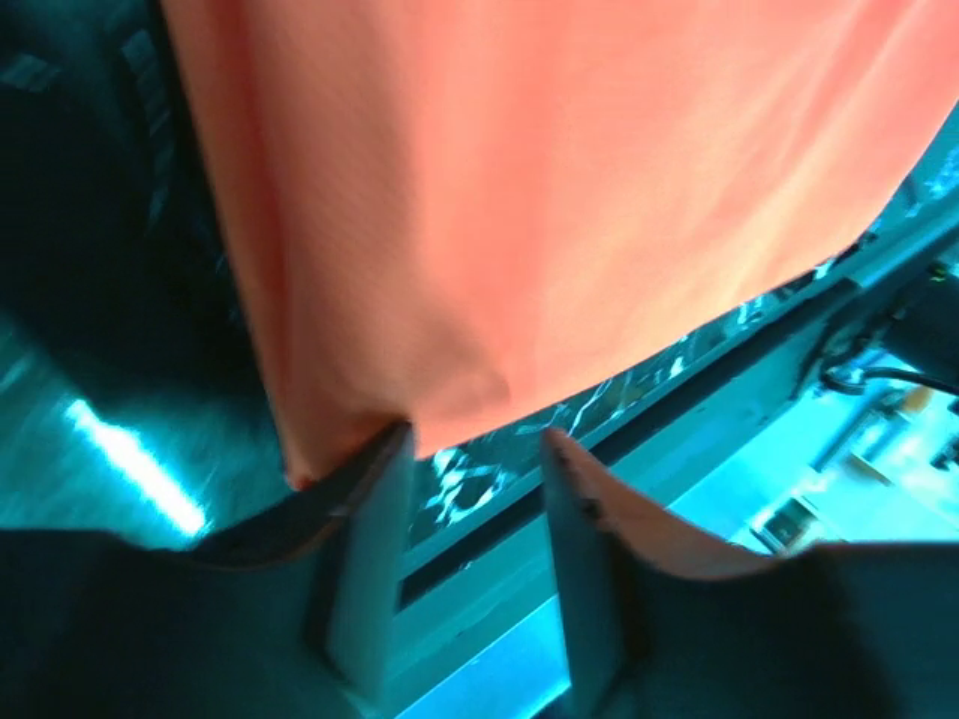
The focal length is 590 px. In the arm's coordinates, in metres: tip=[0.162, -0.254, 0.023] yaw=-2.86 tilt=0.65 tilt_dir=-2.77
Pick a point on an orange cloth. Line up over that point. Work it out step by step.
Orange cloth: pixel (484, 201)
Spot straight below the gripper: (465, 430)
Error right in the image ≈ 0.003 m
Error up in the image ≈ 0.067 m
Image right, in the arm's axes = (cos(yaw), sin(yaw)) = (cos(-2.86), sin(-2.86)) = (-0.961, -0.278)
Image up, in the arm's axes = (-sin(yaw), cos(yaw)) = (0.278, -0.961)
Move = error right * image right + error up * image up = 0.003 * (-0.961, -0.278) + 0.067 * (0.278, -0.961) = (0.016, -0.065) m
Target = tip + move = (0.162, -0.254) + (0.016, -0.065) = (0.178, -0.319) m
Length of the move = sqrt(0.016^2 + (-0.065)^2) = 0.067 m
Already lined up (within 0.02 m)? 0.067 >= 0.02, so no
